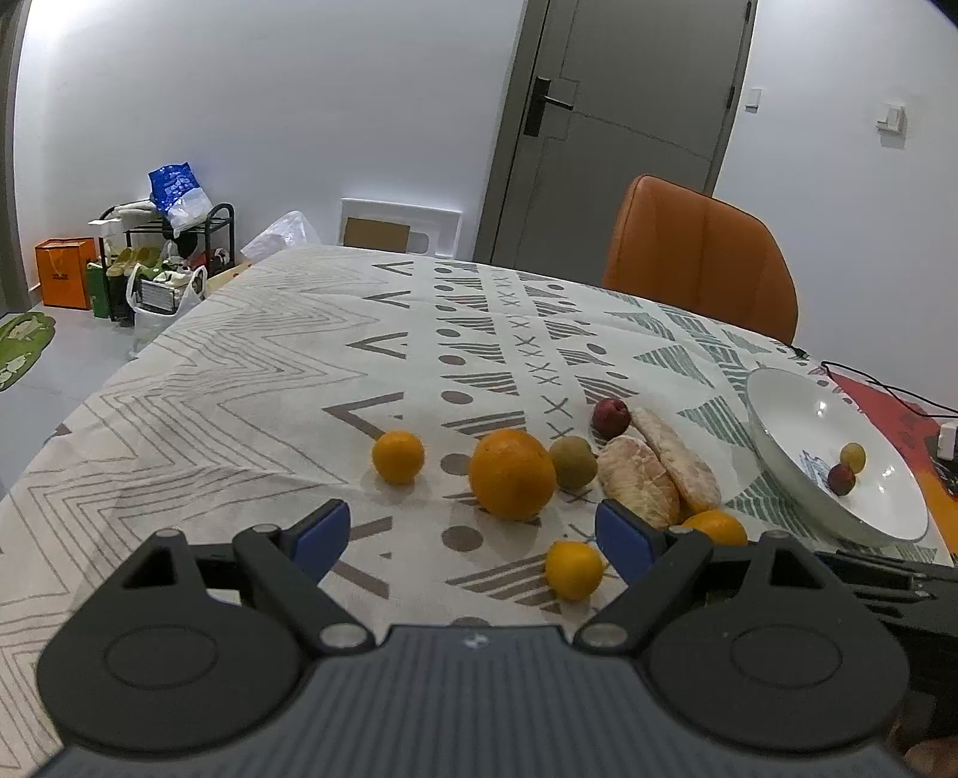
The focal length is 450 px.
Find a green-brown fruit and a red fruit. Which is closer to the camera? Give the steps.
Green-brown fruit: at (573, 461), depth ≈ 22.6 cm
Red fruit: at (610, 417), depth ≈ 26.9 cm
Depths: 22.6 < 26.9
Closer to the camera: green-brown fruit
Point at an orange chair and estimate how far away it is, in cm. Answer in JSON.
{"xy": [700, 257], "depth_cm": 76.2}
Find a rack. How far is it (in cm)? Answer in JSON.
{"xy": [103, 278], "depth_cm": 140.3}
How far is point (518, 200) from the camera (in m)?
1.56
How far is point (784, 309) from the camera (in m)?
0.74
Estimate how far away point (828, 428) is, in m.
0.32
